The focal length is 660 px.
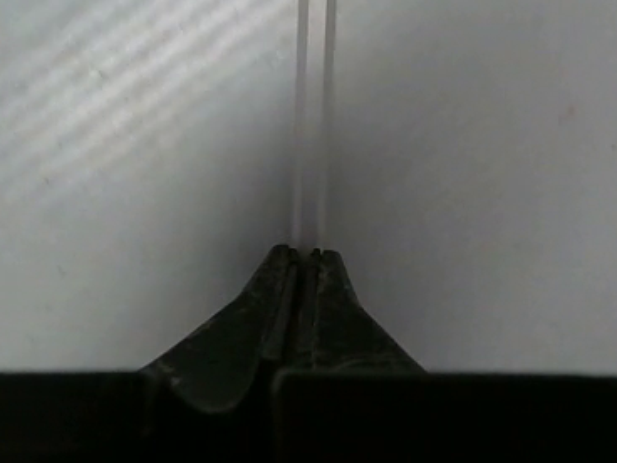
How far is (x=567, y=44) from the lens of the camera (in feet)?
0.481

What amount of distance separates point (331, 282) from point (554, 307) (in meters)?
0.070

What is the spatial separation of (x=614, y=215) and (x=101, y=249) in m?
0.120

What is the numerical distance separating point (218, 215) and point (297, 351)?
6.4 centimetres

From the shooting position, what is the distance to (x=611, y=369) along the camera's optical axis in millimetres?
164

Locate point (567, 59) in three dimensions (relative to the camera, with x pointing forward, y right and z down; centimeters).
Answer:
(14.7, 6.0, -4.0)

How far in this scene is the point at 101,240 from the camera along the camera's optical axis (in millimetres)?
147

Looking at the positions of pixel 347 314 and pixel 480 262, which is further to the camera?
pixel 480 262

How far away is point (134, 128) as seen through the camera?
143 mm

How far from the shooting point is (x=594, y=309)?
0.527 ft

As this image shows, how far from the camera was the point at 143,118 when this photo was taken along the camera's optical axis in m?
0.143

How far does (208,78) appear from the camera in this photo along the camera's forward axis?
0.142 meters

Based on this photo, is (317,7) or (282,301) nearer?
(282,301)

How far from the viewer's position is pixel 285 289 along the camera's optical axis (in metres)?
0.116

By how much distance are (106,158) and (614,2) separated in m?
0.120

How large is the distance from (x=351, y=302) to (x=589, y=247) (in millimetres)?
78

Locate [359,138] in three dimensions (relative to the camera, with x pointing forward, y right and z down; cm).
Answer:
(14.7, 1.2, -2.1)

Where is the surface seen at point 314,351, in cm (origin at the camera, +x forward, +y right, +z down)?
(8.9, 0.1, 1.6)

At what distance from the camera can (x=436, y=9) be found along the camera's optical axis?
0.143 meters

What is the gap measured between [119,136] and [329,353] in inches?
3.11
